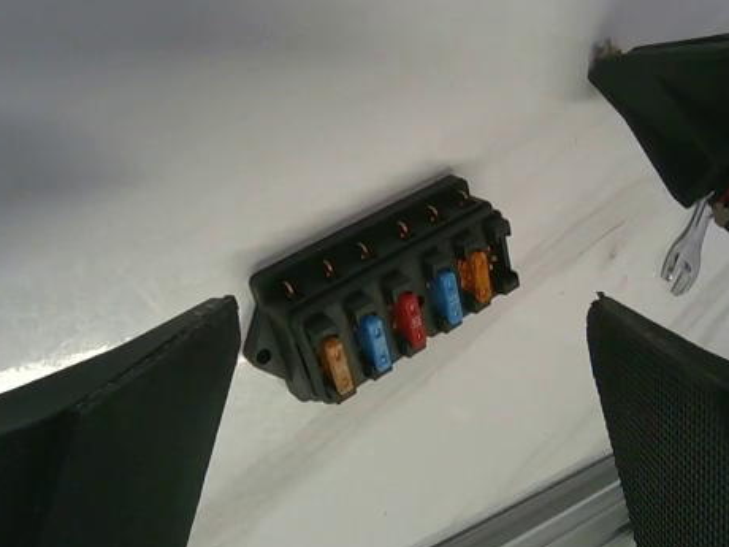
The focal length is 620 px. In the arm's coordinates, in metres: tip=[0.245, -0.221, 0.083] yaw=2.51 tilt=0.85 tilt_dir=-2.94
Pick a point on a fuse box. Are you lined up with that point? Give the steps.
Fuse box: pixel (357, 302)
Where the gripper would land, going straight down: (254, 231)
Error right in the image ≈ 0.021 m
Error up in the image ≈ -0.020 m
Image right, in the arm's axes = (cos(yaw), sin(yaw)) = (cos(2.51), sin(2.51)) = (-0.807, 0.590)
Image up, in the arm's axes = (-sin(yaw), cos(yaw)) = (-0.590, -0.807)
Move = error right · image right + error up · image up = 0.021 · (-0.807, 0.590) + (-0.020) · (-0.590, -0.807) = (-0.005, 0.029) m
Goal = tip + move = (0.245, -0.221) + (-0.005, 0.029) = (0.240, -0.192) m
Distance to move = √((-0.005)² + 0.029²) = 0.029 m
Lined up (within 0.02 m)? 0.029 ≥ 0.02, so no
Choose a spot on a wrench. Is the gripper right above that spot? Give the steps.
Wrench: pixel (682, 267)
Where the gripper would land, going straight down: (254, 231)
Error right in the image ≈ 0.268 m
Error up in the image ≈ -0.070 m
Image right, in the arm's axes = (cos(yaw), sin(yaw)) = (cos(2.51), sin(2.51)) = (-0.807, 0.590)
Image up, in the arm's axes = (-sin(yaw), cos(yaw)) = (-0.590, -0.807)
Move = error right · image right + error up · image up = 0.268 · (-0.807, 0.590) + (-0.070) · (-0.590, -0.807) = (-0.175, 0.215) m
Goal = tip + move = (0.245, -0.221) + (-0.175, 0.215) = (0.070, -0.006) m
Distance to move = √((-0.175)² + 0.215²) = 0.277 m
Lined up (within 0.02 m)? 0.277 ≥ 0.02, so no
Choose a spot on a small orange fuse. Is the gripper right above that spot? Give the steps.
Small orange fuse: pixel (473, 270)
Where the gripper would land, going straight down: (254, 231)
Error right in the image ≈ 0.066 m
Error up in the image ≈ -0.017 m
Image right, in the arm's axes = (cos(yaw), sin(yaw)) = (cos(2.51), sin(2.51)) = (-0.807, 0.590)
Image up, in the arm's axes = (-sin(yaw), cos(yaw)) = (-0.590, -0.807)
Move = error right · image right + error up · image up = 0.066 · (-0.807, 0.590) + (-0.017) · (-0.590, -0.807) = (-0.043, 0.053) m
Goal = tip + move = (0.245, -0.221) + (-0.043, 0.053) = (0.202, -0.168) m
Distance to move = √((-0.043)² + 0.053²) = 0.068 m
Lined up (within 0.02 m)? 0.068 ≥ 0.02, so no
